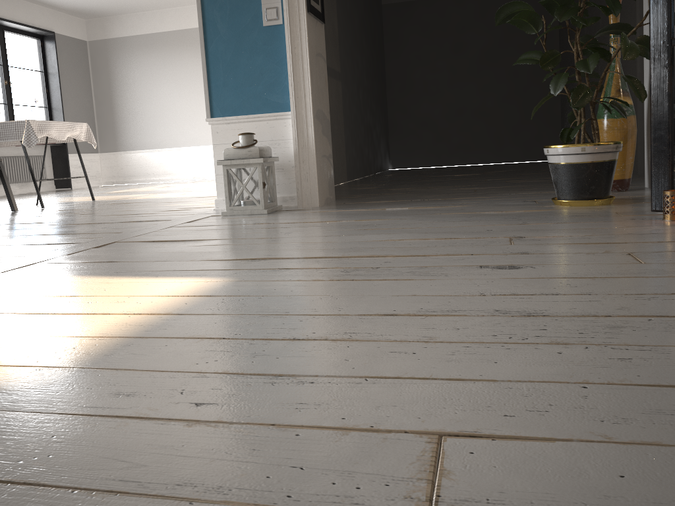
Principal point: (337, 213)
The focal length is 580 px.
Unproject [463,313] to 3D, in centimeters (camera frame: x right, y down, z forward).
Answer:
(24, 20, 113)

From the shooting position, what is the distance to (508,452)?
24.3 inches

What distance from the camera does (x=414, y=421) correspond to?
70 cm

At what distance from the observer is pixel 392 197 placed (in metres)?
3.99

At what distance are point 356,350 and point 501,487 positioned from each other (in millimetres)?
423

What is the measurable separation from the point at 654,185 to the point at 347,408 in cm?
203

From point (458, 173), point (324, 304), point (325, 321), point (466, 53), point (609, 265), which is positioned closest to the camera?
point (325, 321)

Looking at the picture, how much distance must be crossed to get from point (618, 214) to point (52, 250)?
2337mm

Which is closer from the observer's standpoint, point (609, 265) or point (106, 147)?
point (609, 265)

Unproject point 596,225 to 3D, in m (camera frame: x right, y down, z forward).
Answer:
(0.95, 0.05, 2.14)

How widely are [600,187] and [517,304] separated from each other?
6.00 feet

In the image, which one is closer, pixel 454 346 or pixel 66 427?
pixel 66 427

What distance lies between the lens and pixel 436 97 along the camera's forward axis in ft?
30.3

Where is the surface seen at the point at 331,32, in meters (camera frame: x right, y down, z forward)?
(-0.06, -1.84, 5.92)

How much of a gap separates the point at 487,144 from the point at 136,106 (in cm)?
617

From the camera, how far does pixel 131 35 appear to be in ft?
33.9

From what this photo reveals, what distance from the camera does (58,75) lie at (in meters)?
9.75

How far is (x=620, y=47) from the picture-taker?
2636mm

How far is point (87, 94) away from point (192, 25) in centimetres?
234

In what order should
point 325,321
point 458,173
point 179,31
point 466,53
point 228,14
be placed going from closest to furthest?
point 325,321 → point 228,14 → point 458,173 → point 466,53 → point 179,31

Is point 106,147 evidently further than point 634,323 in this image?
Yes

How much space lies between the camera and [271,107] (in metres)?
3.64

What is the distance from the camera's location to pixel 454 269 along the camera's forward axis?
154 cm
